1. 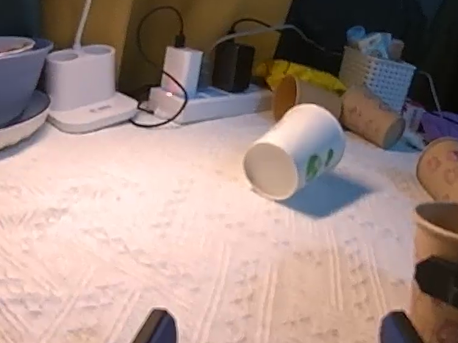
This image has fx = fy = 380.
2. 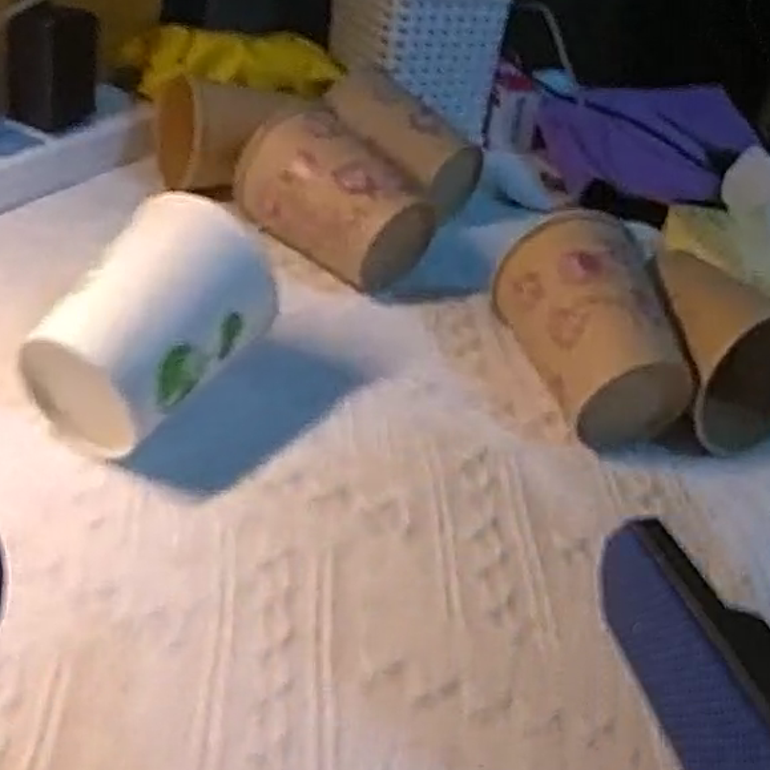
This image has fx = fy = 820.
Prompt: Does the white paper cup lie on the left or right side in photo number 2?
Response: Left

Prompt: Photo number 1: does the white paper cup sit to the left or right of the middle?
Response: Right

